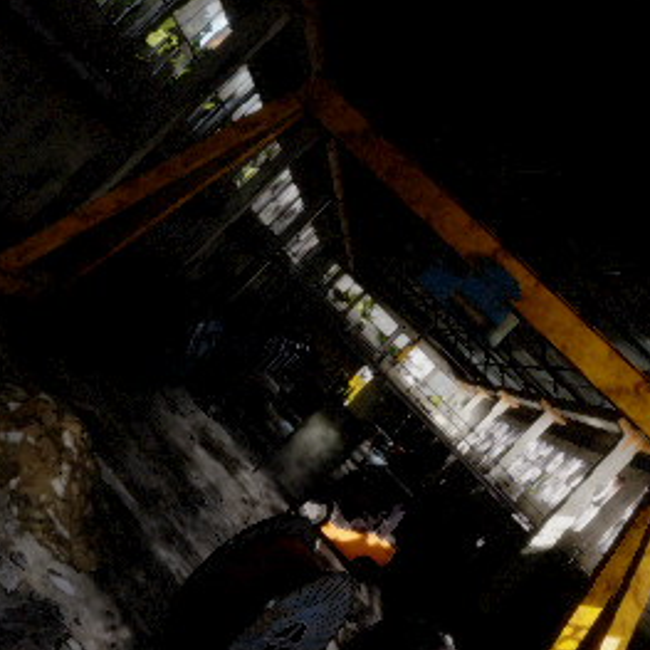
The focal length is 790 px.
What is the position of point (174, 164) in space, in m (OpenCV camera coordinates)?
(-2.66, -2.87, 13.46)

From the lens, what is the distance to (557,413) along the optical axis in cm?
3262

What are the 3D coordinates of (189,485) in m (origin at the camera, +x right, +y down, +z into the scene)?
(-2.55, 2.77, 15.53)

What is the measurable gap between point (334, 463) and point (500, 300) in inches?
151

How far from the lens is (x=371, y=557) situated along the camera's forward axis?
69.9ft

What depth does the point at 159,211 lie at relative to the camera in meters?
15.0

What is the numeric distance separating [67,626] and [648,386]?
9.76m

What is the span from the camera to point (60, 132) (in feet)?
58.8

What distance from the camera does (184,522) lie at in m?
13.8

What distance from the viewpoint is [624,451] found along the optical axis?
74.3ft

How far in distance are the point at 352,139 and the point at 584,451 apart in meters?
26.3

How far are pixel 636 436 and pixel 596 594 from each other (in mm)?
9344

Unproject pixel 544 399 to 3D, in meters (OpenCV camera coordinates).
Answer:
(9.02, 2.65, 34.36)

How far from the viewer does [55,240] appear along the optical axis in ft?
42.9

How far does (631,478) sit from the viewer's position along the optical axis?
29.9m

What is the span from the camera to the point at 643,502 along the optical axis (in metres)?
14.1
